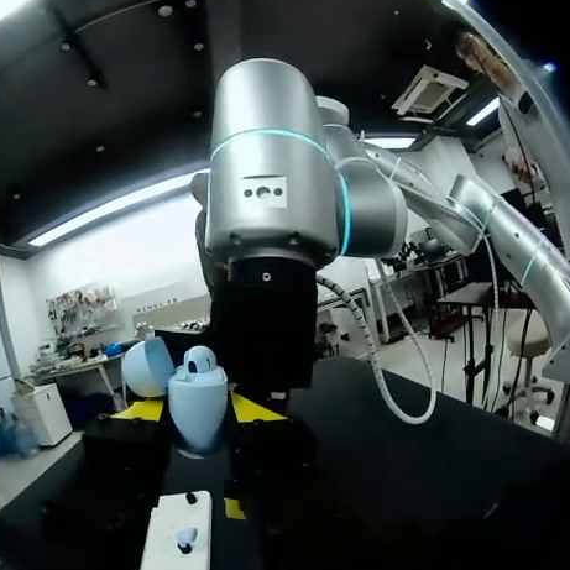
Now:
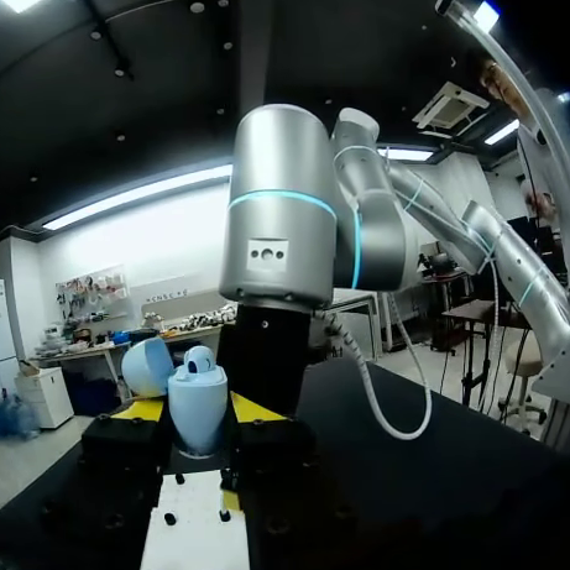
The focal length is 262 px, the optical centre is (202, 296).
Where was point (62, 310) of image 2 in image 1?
[54, 326]
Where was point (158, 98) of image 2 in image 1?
[135, 106]
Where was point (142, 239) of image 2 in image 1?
[129, 249]
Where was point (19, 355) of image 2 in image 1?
[14, 374]
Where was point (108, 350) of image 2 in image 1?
[101, 364]
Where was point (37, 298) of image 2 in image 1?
[29, 316]
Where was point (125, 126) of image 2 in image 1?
[103, 137]
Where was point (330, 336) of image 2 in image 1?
[326, 333]
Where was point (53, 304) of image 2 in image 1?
[45, 321]
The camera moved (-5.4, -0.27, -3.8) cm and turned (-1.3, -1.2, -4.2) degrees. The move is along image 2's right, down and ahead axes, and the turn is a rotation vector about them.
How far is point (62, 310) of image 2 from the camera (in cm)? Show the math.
In image 1: (54, 326)
Lens distortion: too large to triangulate
Depth by eye ≈ 348.1 cm
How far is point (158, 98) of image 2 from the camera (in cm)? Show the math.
In image 1: (135, 106)
Lens distortion: too large to triangulate
Depth by eye ≈ 230.4 cm
